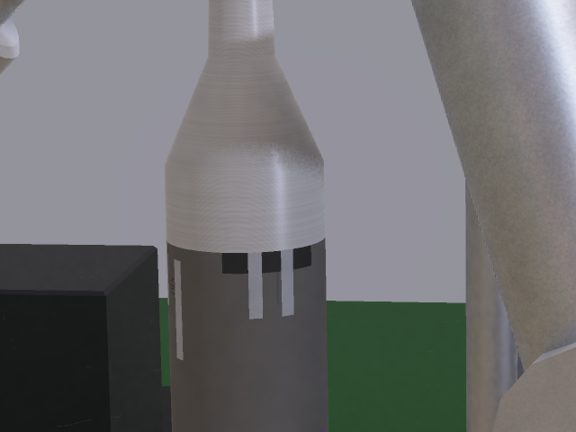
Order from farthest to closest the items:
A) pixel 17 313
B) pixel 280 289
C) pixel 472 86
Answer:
1. pixel 17 313
2. pixel 280 289
3. pixel 472 86

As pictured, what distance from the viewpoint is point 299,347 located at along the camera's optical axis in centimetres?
99.1

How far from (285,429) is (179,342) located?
65 millimetres

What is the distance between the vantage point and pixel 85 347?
2.071 meters

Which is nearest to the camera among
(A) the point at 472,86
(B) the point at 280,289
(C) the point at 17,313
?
(A) the point at 472,86

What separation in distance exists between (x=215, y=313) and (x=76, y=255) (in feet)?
4.164

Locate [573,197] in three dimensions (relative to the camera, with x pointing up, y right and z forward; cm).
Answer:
(0.5, 8.4, 62.2)

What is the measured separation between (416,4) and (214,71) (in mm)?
353

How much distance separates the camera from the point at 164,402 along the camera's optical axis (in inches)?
118.79

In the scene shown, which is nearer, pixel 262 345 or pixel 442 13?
pixel 442 13

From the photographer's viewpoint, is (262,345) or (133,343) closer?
(262,345)

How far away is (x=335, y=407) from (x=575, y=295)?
3.953 metres

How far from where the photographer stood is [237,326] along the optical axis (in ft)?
3.216

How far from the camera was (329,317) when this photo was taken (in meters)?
5.387

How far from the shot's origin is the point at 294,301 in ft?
3.234

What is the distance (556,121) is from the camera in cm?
62.1

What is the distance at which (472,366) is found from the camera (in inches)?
32.88

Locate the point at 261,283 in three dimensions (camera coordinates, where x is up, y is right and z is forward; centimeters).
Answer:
(-3.1, -1.2, 97.7)

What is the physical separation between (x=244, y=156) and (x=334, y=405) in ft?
11.917

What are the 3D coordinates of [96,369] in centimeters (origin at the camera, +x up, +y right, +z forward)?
(-15.0, -18.7, 207.3)

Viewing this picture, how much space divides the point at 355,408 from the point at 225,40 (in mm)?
3608

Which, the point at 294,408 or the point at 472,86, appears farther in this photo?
the point at 294,408

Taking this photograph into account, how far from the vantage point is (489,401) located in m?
0.834
